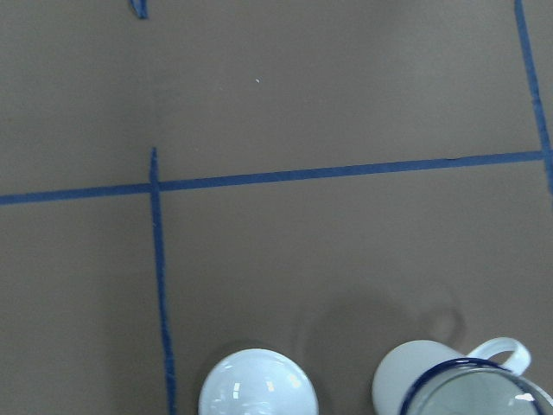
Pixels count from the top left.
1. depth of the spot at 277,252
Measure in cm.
39.5 centimetres
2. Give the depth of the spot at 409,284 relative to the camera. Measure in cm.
39.2 centimetres
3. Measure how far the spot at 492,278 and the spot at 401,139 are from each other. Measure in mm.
163 millimetres
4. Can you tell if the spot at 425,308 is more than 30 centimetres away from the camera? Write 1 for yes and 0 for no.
1
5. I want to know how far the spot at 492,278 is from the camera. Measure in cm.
39.2 centimetres
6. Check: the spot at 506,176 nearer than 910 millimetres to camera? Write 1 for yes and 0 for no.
1
